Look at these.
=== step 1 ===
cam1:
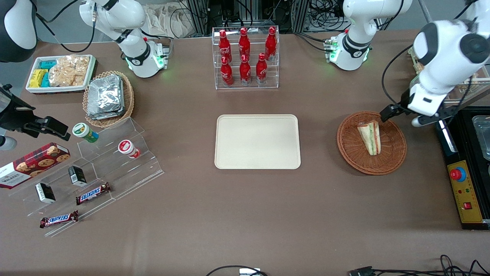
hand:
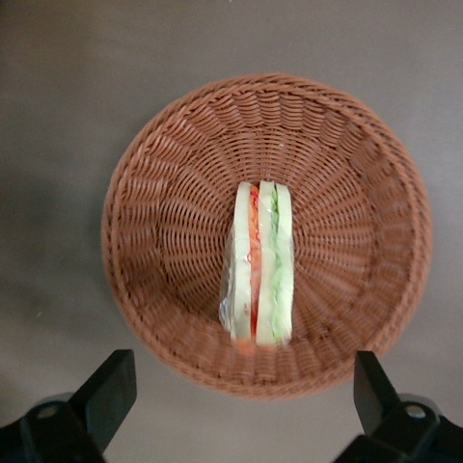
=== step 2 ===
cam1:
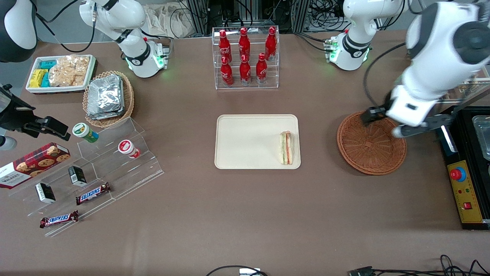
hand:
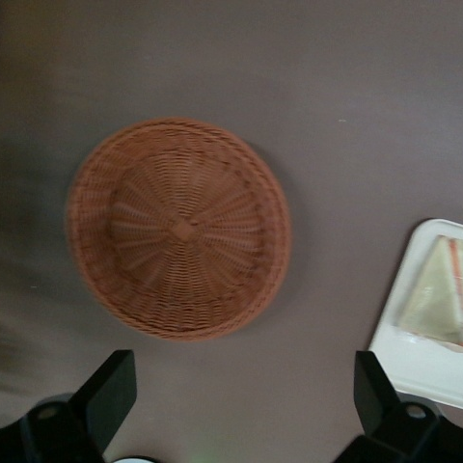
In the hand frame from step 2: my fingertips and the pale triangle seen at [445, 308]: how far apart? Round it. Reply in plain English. The pale triangle seen at [445, 308] sits 44 cm from the gripper's fingertips.
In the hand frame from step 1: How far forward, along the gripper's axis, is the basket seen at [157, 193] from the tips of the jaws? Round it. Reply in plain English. Along the gripper's pointing direction, the basket seen at [157, 193] lies ahead of the fingertips by 22 cm.
